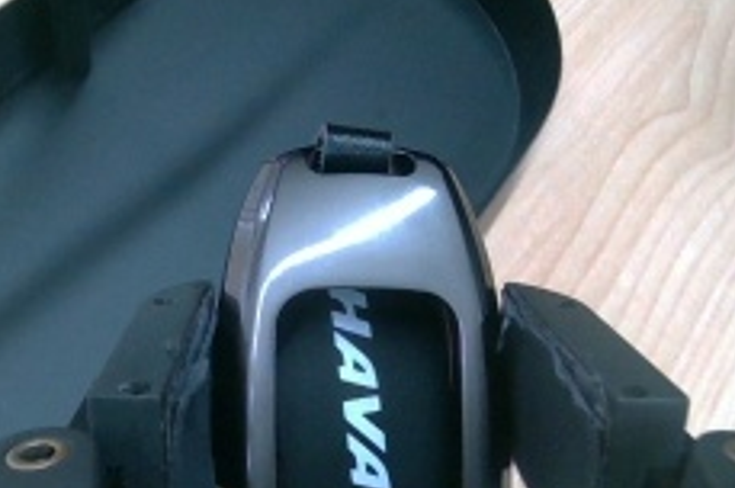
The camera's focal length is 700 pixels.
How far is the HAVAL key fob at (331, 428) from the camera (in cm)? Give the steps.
Physical size ≈ 3.6 cm
Endpoints: (216, 428), (489, 428)
Size in the image = 489 − 216 = 273 px
Distance = focal length × physical size / size in the image = 700 × 3.6 / 273 = 9.2 cm
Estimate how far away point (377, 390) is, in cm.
9.1
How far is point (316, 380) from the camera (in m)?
0.091
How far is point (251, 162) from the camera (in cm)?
24.4
